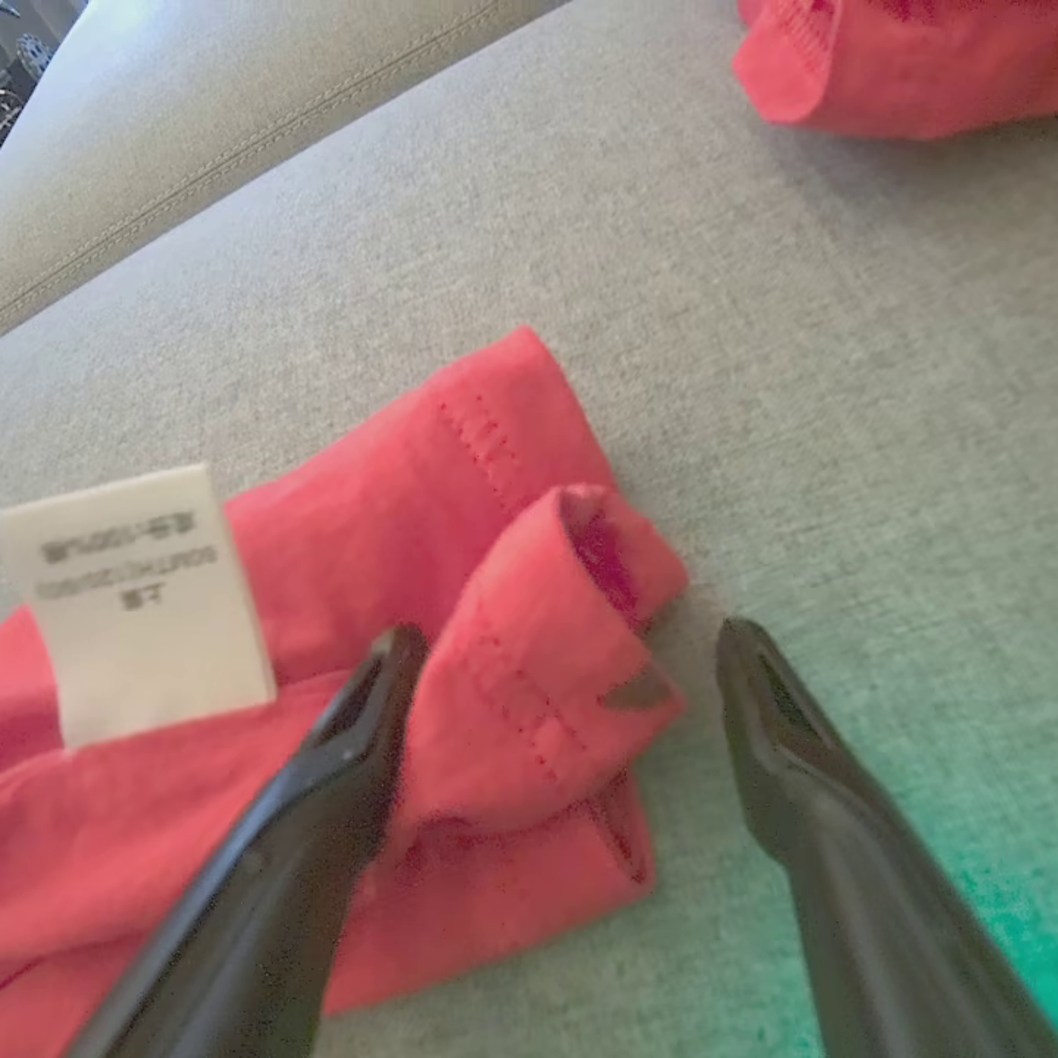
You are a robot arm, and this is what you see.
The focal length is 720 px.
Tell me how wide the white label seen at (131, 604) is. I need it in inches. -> 1.1
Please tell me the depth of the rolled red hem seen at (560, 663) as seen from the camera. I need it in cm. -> 8.4
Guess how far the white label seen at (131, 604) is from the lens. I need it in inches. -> 3.7
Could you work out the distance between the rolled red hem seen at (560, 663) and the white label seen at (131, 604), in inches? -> 2.2
